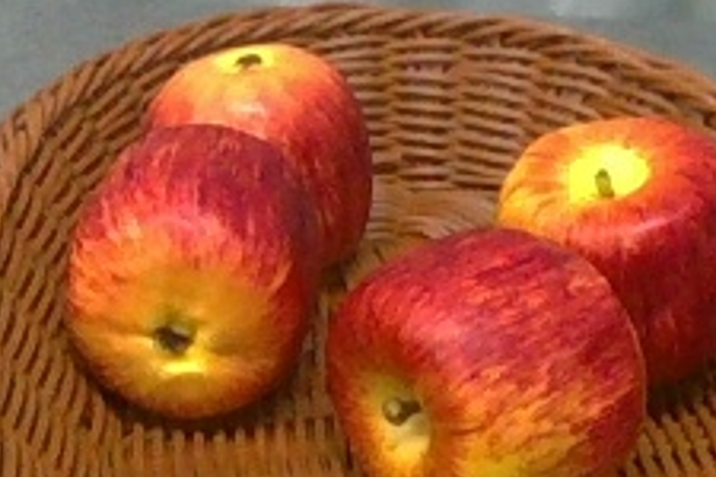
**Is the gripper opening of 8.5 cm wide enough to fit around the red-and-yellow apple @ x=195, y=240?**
Yes.

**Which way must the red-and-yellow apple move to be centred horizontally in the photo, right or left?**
Right.

